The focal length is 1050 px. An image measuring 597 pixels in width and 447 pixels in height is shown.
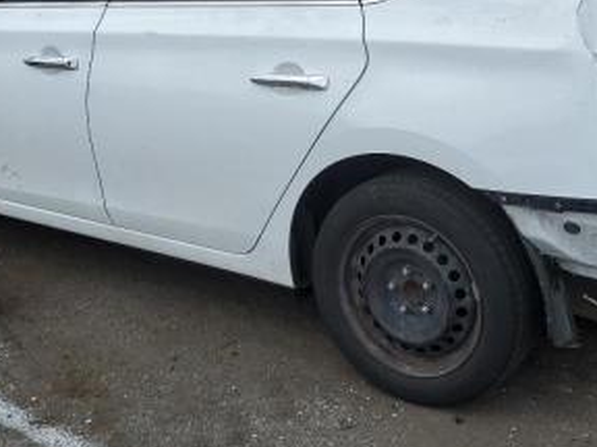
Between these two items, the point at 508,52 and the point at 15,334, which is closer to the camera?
the point at 508,52

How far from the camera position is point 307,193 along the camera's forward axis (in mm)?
3283

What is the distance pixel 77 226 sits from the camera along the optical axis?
3.99 metres

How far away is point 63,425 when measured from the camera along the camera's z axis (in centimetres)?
332

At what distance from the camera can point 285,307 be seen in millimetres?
4054

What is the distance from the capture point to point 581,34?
273 centimetres

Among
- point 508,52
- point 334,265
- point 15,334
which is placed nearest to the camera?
point 508,52

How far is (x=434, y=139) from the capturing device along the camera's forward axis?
2.92m

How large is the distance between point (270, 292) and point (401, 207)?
1.22m

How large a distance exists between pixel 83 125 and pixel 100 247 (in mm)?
1042

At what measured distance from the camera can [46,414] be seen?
11.1 ft

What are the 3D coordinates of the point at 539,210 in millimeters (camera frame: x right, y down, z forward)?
(650, -37, 2836)

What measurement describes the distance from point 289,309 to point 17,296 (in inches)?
43.1

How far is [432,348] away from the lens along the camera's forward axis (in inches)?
127

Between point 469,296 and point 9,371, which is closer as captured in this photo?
point 469,296

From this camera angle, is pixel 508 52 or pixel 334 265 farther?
pixel 334 265

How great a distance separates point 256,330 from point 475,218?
1203 mm

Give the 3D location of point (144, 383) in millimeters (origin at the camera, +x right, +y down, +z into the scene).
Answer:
(-511, 527, 3557)

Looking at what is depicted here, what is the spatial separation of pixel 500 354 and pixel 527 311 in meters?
0.16

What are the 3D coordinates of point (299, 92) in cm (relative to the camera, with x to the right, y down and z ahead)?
(0, -40, 316)

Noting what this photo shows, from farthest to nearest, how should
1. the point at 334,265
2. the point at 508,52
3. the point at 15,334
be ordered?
the point at 15,334
the point at 334,265
the point at 508,52

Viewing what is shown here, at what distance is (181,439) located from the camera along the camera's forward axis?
323cm

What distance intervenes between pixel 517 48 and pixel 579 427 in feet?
3.87
